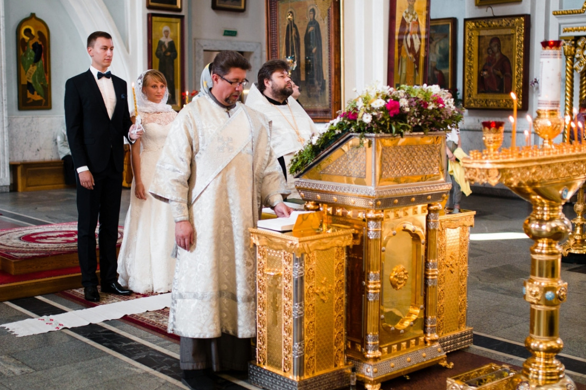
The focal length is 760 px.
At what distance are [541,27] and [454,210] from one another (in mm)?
7102

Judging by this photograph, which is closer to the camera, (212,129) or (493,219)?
(212,129)

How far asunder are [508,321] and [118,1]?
960 centimetres

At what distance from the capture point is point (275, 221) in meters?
3.88

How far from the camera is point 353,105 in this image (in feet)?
12.6

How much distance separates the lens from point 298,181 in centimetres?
420

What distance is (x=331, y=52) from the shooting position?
7.69 meters

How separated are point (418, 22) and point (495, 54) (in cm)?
416

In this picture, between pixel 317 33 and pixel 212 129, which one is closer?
pixel 212 129

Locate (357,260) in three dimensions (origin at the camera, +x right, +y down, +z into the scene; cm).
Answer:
(33, 34, 394)

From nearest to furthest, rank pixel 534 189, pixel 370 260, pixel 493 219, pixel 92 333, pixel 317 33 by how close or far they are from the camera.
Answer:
pixel 534 189, pixel 370 260, pixel 92 333, pixel 317 33, pixel 493 219

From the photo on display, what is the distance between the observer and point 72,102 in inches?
208

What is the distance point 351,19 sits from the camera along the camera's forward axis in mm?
8029

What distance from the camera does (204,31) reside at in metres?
14.5

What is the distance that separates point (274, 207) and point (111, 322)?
1.66 metres

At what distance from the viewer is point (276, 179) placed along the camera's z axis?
4.07 metres

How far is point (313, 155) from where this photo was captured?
4103mm

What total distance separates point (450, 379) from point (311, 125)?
2.55 meters

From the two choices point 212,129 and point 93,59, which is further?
point 93,59

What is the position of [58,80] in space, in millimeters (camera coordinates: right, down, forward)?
(-3864, -1900, 12614)

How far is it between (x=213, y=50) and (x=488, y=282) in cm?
981

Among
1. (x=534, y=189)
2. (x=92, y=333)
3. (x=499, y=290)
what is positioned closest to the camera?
(x=534, y=189)

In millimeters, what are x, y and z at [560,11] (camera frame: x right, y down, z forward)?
(4027, -2763, 11433)
